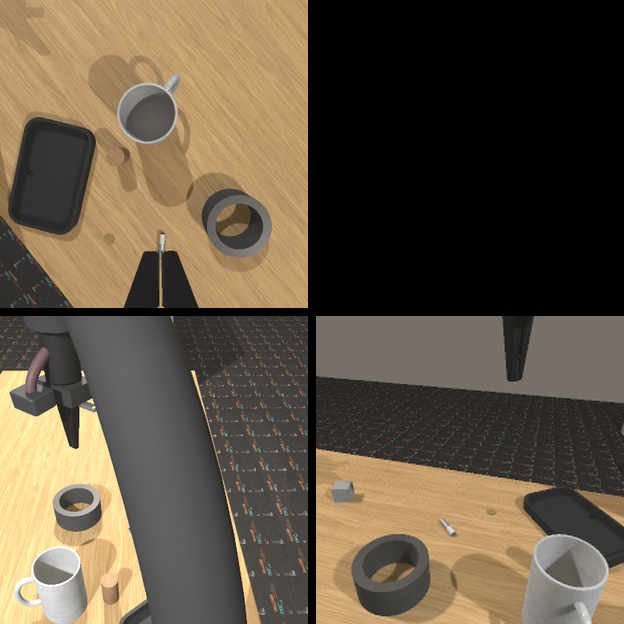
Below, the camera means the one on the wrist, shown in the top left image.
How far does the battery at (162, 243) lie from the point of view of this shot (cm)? 37.7
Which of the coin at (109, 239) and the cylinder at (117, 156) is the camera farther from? coin
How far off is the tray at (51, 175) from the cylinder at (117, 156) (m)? 0.155
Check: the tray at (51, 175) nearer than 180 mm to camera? No.
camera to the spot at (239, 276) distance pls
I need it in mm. 382
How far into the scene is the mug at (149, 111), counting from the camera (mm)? 374
